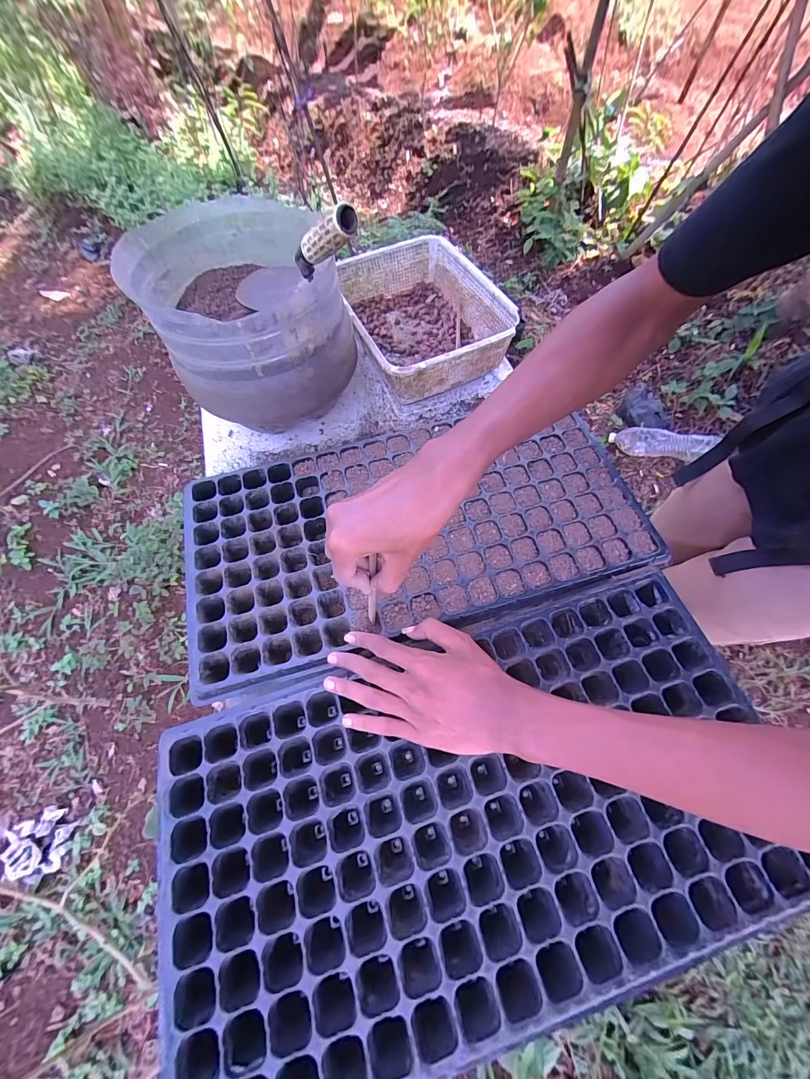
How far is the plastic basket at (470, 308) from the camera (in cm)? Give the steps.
Endpoints: (364, 348), (508, 298)
True span ≈ 24.3 cm
Apparent span = √((508 − 364)² + (348 − 298)²) = 152 px
Focal length ≈ 370 px
Depth = focal length × true span / apparent span = 370 × 24.3 / 152 = 59.2 cm
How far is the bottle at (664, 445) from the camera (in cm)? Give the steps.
Endpoints: (608, 436), (712, 448)
True span ≈ 35.0 cm
Apparent span = √((712 − 608)² + (448 − 436)²) = 105 px
Depth = focal length × true span / apparent span = 370 × 35.0 / 105 = 123.3 cm
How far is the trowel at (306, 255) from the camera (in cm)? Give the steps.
Endpoints: (242, 306), (357, 216)
True span ≈ 17.7 cm
Apparent span = √((357 − 242)² + (306 − 216)²) = 146 px
Depth = focal length × true span / apparent span = 370 × 17.7 / 146 = 44.9 cm
